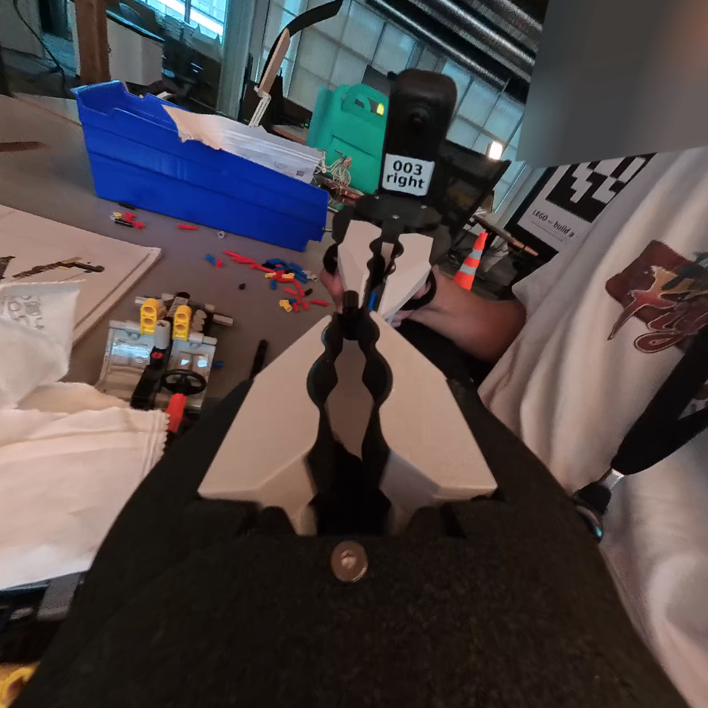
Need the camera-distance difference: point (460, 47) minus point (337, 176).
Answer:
Along the optical axis, point (460, 47) lies beyond point (337, 176) by 149.4 in.
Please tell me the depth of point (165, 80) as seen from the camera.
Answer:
Point (165, 80) is at a depth of 24.1 in.
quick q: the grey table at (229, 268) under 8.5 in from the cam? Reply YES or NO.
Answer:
NO
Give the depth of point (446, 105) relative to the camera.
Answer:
The scene depth at point (446, 105) is 7.7 in.
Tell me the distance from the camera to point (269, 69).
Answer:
In camera coordinates, point (269, 69) has a depth of 44.3 in.
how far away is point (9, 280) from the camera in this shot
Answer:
The distance between the camera and point (9, 280) comes out to 8.5 in.
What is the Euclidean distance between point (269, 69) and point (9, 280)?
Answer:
As the crow flies, point (269, 69) to point (9, 280) is 54.0 in.
